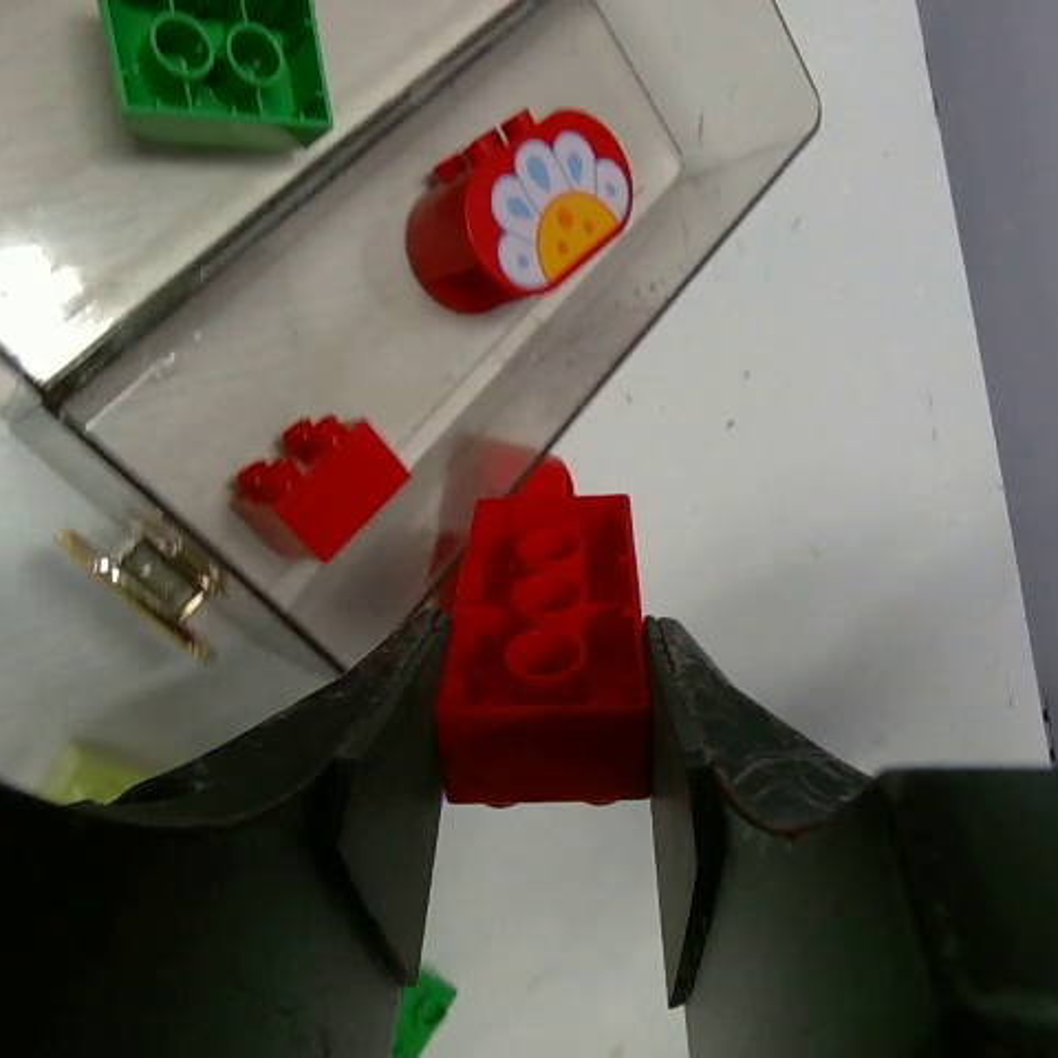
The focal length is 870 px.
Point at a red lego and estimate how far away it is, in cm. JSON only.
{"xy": [311, 497], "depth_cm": 20.2}
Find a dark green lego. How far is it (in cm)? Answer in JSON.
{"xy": [212, 71], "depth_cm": 19.7}
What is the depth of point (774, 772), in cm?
8.0
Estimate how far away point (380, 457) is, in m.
0.212
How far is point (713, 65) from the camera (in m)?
0.279
